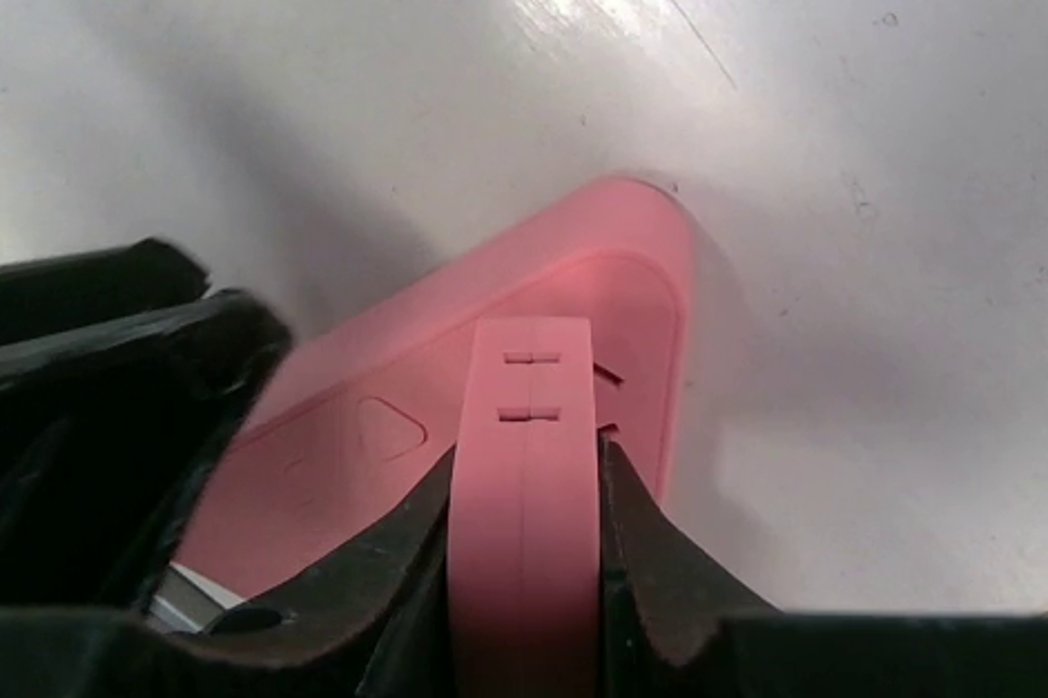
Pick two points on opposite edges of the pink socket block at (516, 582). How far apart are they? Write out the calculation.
Actual size ≈ 1.5 cm
Edges: (449, 582), (598, 582)
Size in the image = 598 - 449 = 149 px
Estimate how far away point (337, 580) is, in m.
0.086
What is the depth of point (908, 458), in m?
0.189
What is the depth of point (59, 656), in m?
0.033
